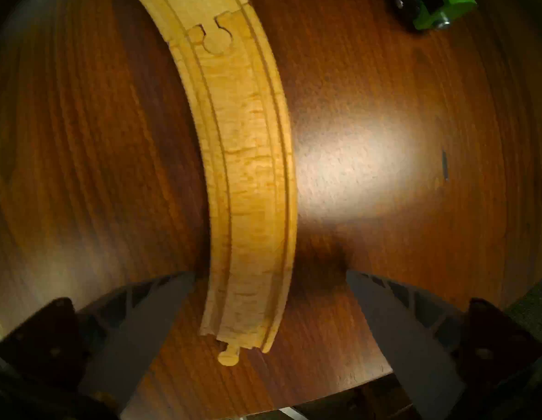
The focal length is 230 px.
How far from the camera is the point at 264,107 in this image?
0.09 metres

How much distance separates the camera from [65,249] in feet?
0.37

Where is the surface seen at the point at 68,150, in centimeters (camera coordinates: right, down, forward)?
(-10.8, -3.2, 10.2)

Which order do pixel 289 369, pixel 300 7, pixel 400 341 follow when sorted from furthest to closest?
pixel 289 369
pixel 300 7
pixel 400 341

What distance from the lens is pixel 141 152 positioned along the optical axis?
10.4cm

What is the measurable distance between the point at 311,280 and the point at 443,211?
0.09 meters

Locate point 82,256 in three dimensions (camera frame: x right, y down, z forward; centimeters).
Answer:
(-10.8, 2.7, 11.3)

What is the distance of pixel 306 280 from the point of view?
0.397 ft

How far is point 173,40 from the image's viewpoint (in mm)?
84

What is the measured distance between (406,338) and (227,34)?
133 millimetres

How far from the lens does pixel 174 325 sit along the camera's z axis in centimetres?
12.4

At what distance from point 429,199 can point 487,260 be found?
71 mm

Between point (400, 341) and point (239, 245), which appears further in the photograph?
point (239, 245)

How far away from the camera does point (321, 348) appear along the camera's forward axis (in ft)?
0.43

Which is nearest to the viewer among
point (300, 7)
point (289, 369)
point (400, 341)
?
point (400, 341)

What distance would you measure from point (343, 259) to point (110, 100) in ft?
0.48

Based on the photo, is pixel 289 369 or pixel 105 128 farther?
pixel 289 369

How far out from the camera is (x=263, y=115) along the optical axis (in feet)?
0.30

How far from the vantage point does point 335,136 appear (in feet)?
0.35

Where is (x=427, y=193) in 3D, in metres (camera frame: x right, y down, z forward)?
(0.085, -0.009, 0.114)

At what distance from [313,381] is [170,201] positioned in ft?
0.48

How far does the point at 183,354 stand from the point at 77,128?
144 millimetres

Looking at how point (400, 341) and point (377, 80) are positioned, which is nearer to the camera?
point (400, 341)
